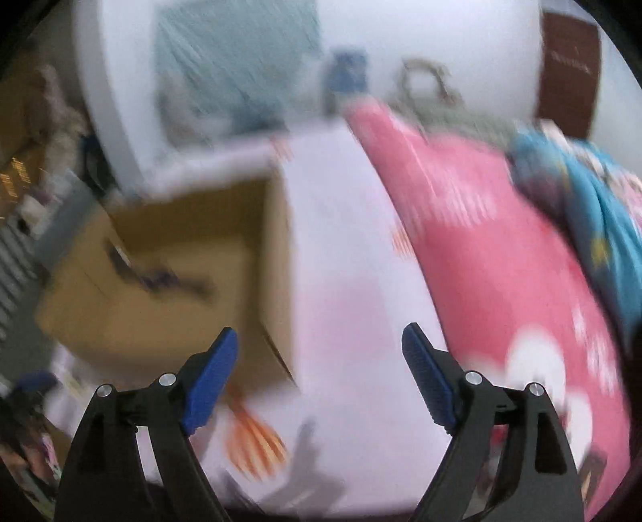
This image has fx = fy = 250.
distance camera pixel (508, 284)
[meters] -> It's 0.217 m away.
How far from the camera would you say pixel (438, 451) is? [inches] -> Roughly 5.6 in from the viewpoint.
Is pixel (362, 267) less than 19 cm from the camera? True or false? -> false
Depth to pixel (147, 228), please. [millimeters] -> Looks like 297 mm.
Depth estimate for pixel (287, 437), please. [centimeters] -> I'd estimate 17.6 cm.
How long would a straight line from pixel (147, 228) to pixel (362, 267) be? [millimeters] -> Close to 309 mm.
